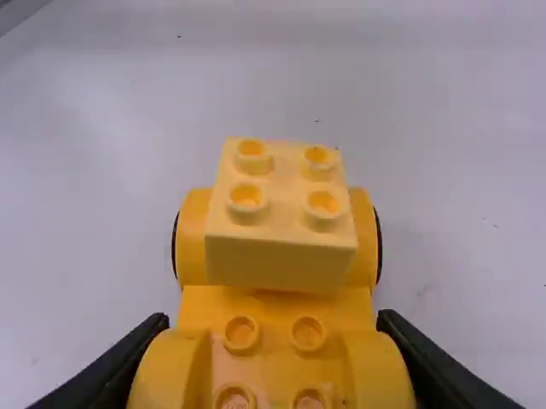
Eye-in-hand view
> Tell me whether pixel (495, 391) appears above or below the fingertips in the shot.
Below
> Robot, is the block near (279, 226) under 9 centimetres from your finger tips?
Yep
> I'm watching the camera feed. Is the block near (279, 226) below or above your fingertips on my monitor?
Above
